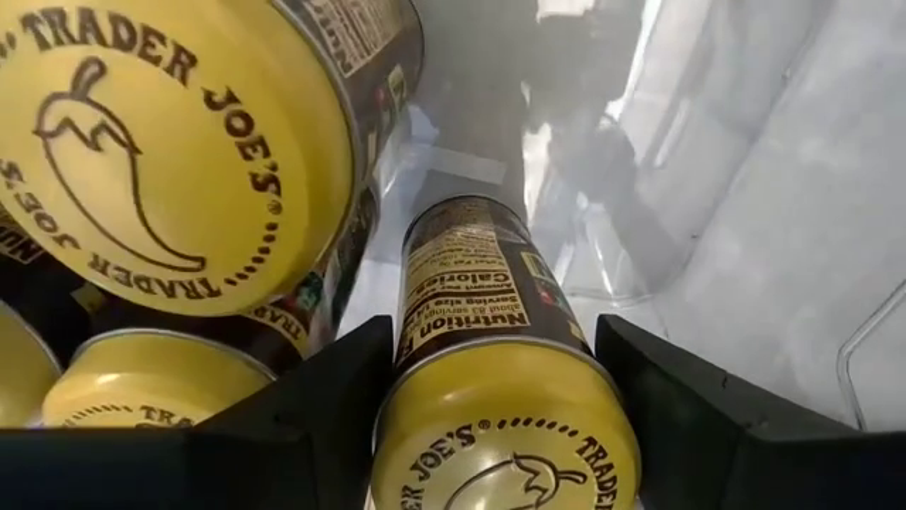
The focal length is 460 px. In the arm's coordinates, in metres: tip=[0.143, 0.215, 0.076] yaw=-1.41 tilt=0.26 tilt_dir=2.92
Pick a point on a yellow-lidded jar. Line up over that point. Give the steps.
Yellow-lidded jar: pixel (487, 383)
Spot straight below the gripper: (502, 223)
Gap right in the image ≈ -0.003 m
Gap up in the image ≈ 0.022 m (measured in the arm's xy plane; from this camera angle, the point appears below the landing spot)
Image right, in the arm's axes = (cos(yaw), sin(yaw)) = (cos(-1.41), sin(-1.41)) = (0.160, -0.987)
Image up, in the arm's axes = (-sin(yaw), cos(yaw)) = (0.987, 0.160)
Move = gap right · image right + gap up · image up = -0.003 · (0.160, -0.987) + 0.022 · (0.987, 0.160) = (0.021, 0.006) m
Goal = tip + move = (0.143, 0.215) + (0.021, 0.006) = (0.164, 0.221) m
Distance to move = √(0.021² + 0.006²) = 0.022 m
Lined up to begin with (within 0.02 m)? 0.022 ≥ 0.02, so no
